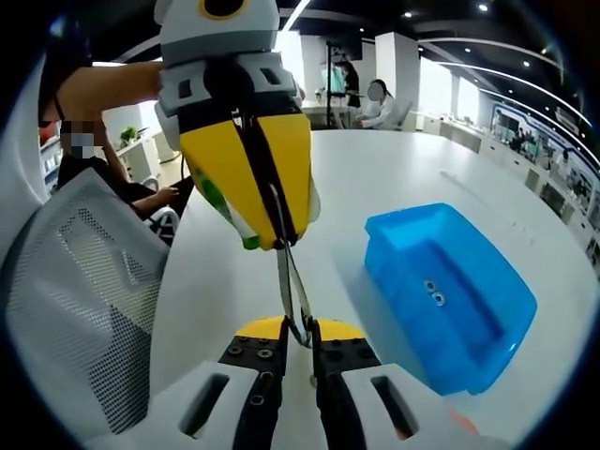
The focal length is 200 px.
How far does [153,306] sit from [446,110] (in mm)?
5813

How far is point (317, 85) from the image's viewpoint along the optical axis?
10.580ft

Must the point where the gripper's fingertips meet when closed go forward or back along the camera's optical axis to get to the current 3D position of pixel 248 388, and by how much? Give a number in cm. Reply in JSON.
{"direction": "back", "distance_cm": 8.0}

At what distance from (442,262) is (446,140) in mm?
1020

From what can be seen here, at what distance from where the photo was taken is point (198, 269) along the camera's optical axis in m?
0.196

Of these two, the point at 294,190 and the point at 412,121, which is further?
the point at 412,121

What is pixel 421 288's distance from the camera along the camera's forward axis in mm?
112

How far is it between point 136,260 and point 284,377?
0.212 meters

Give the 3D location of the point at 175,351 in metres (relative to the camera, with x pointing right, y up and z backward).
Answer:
(-0.108, -0.105, -0.121)

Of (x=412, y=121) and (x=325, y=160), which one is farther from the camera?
(x=412, y=121)

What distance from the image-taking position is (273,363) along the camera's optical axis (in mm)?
63

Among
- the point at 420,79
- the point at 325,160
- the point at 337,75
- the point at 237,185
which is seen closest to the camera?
the point at 237,185

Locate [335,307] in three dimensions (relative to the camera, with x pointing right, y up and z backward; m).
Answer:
(0.029, -0.067, -0.159)

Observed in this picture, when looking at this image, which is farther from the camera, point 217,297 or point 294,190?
point 217,297

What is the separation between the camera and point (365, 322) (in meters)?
0.145

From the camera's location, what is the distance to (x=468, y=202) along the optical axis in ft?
0.933

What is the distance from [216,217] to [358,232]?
199 mm

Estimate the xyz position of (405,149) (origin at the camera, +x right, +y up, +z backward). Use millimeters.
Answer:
(330, 252, -532)

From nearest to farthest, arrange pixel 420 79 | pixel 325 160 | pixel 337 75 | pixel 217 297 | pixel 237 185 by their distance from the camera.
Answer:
pixel 237 185 → pixel 217 297 → pixel 325 160 → pixel 337 75 → pixel 420 79

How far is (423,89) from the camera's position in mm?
2957

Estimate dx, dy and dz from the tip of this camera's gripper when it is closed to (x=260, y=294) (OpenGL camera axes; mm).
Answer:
(-42, 2, -46)

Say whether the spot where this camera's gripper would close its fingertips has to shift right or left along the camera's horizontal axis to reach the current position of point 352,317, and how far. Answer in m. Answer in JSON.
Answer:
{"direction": "right", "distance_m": 0.038}

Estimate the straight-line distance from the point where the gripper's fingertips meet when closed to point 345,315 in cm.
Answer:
4.4

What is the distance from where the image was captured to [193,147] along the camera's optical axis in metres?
0.063

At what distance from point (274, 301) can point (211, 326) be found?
0.062m

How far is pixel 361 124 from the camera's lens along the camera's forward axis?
189.5 centimetres

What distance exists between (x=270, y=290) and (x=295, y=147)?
0.137 meters
